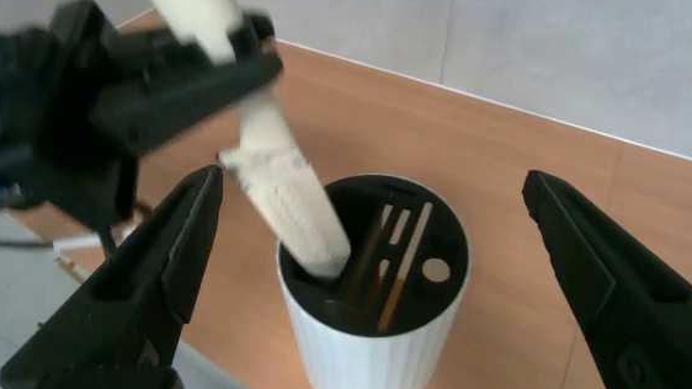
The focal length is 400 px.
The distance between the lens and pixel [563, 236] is 10.7 cm.
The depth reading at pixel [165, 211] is 10.6 cm.
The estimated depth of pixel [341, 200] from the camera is 32.8 cm.
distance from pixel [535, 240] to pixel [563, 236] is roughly 44.3 cm
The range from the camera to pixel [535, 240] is 50.8 cm.
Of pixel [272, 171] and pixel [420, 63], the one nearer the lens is pixel [272, 171].
